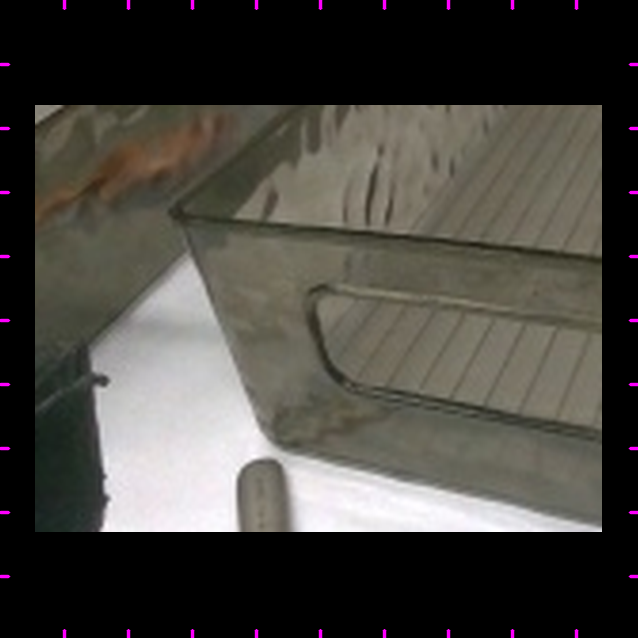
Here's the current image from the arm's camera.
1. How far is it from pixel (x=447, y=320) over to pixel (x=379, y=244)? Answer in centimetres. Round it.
approximately 10 cm
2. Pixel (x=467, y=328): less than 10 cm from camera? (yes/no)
no
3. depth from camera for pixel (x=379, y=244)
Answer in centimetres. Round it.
approximately 17 cm
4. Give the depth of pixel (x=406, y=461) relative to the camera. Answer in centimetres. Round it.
approximately 21 cm
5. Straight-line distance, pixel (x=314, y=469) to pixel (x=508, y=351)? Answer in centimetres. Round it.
approximately 7 cm
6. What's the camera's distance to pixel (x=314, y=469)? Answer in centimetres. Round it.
approximately 23 cm
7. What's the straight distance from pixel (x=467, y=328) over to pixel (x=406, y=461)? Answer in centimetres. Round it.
approximately 6 cm
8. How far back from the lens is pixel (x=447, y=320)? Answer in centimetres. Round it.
approximately 26 cm
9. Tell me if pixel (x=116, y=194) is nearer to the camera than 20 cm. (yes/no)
no
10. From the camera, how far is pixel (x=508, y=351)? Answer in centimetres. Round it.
approximately 24 cm
